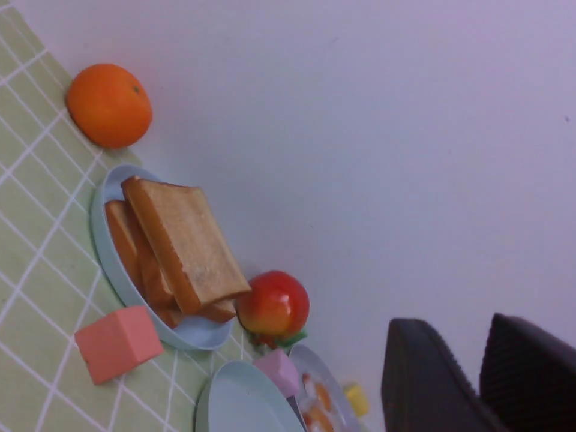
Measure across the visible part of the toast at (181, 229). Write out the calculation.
Actual span ≈ 11.1 cm
Edge pixels: (158, 182), (217, 302)
Span in pixels = sqrt((217 - 158)^2 + (302 - 182)^2) = 134 px
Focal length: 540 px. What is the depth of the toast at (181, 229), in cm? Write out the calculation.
Depth = focal length * actual span / span in pixels = 540 * 11.1 / 134 = 44.7 cm
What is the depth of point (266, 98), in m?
0.550
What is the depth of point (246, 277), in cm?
65.6
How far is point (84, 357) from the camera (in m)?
0.338
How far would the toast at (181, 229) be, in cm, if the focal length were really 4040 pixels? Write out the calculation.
Depth = focal length * actual span / span in pixels = 4040 * 11.1 / 134 = 334.7 cm
